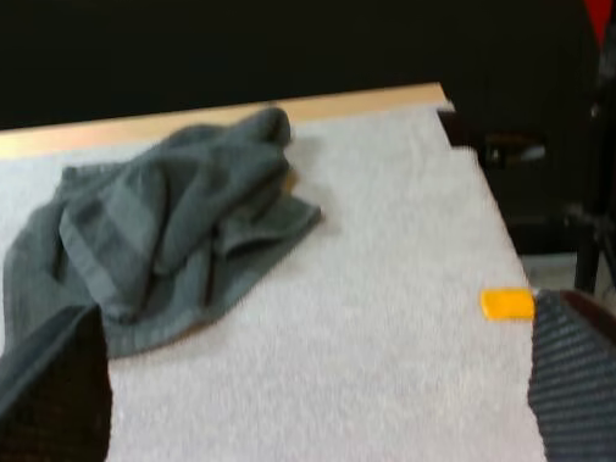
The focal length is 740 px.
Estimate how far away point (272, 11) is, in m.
1.218
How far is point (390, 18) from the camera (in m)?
1.211
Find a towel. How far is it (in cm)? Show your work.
Position in the image: (160, 237)
Edge pixels: (4, 294), (291, 196)
Apparent size = √((291 - 4)² + (294 - 196)²) = 303 px
Actual size ≈ 23.5 cm
Depth = focal length · actual size / apparent size = 740 · 23.5 / 303 = 57.4 cm
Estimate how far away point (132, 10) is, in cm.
122.8
